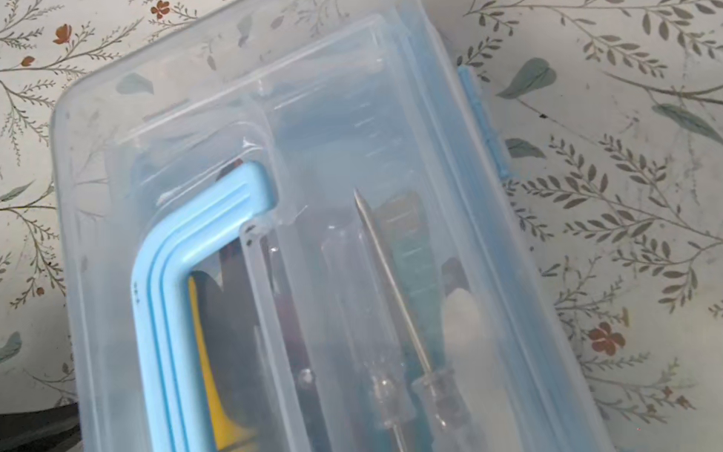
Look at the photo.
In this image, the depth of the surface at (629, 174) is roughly 9.8 inches.
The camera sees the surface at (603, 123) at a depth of 10.1 inches.
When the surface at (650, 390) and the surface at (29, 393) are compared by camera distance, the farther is the surface at (29, 393).
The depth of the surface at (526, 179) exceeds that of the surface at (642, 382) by 1.4 inches.
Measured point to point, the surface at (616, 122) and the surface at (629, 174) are 1.1 inches apart.
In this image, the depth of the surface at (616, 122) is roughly 10.1 inches.
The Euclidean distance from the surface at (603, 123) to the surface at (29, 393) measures 14.1 inches.
